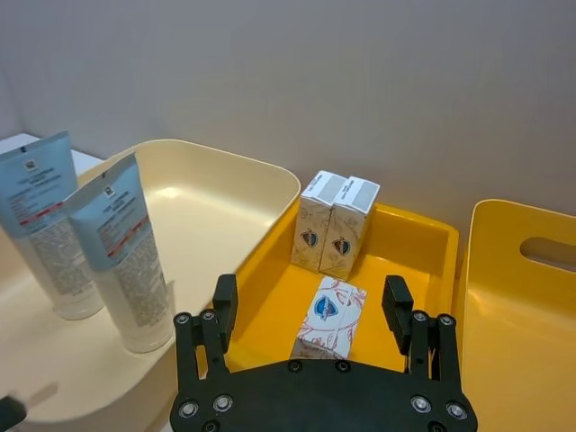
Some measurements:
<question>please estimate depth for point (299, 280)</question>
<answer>Looks like 15.8 in.</answer>
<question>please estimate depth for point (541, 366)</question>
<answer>Looks like 13.2 in.</answer>
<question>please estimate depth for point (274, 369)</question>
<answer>Looks like 4.7 in.</answer>
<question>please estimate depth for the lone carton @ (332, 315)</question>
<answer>Looks like 9.5 in.</answer>
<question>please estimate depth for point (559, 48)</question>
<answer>Looks like 10.9 in.</answer>
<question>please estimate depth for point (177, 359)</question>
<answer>Looks like 5.1 in.</answer>
